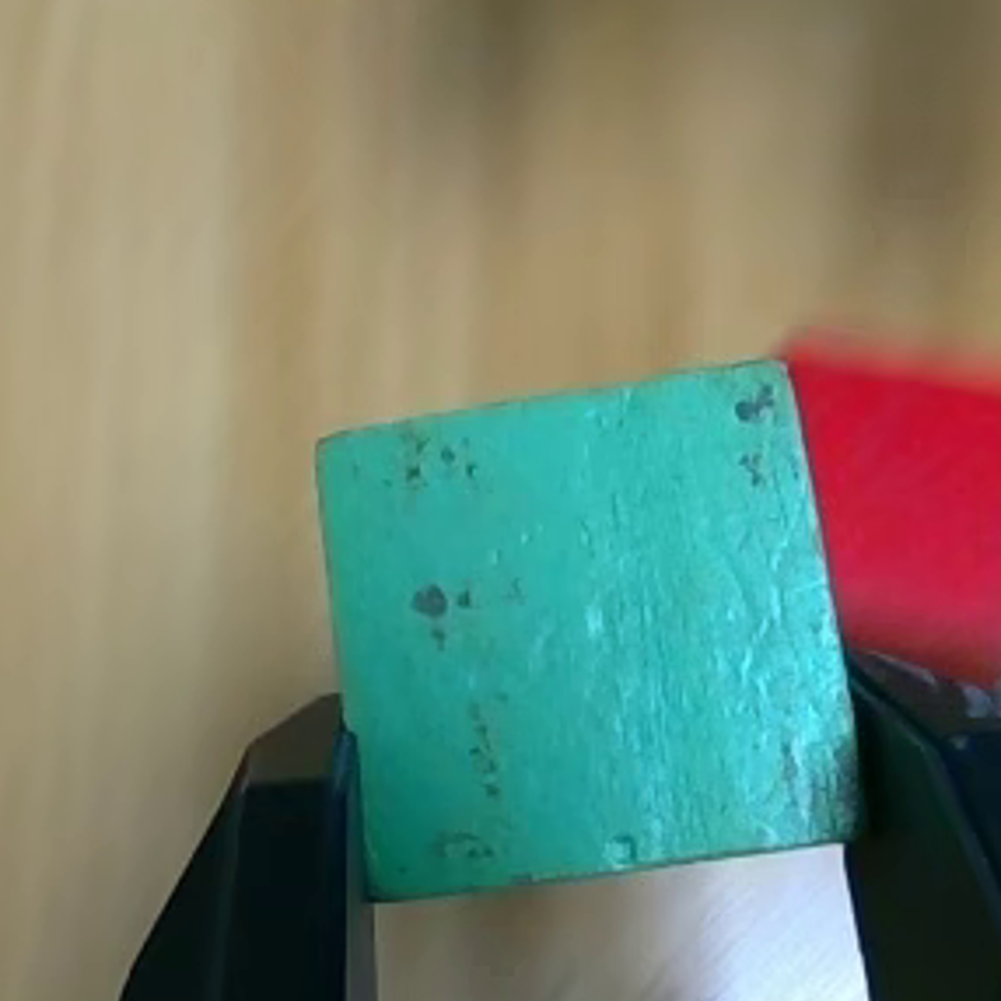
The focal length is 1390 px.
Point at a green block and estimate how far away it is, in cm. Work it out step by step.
Position in the image: (586, 628)
Edges: (341, 670), (829, 595)
Apparent span = √((829 - 341)² + (670 - 595)²) = 494 px
Physical span ≈ 4.2 cm
Distance = focal length · physical span / apparent span = 1390 · 4.2 / 494 = 11.8 cm
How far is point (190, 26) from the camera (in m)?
0.289
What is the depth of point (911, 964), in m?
0.104
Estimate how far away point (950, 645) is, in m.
0.195
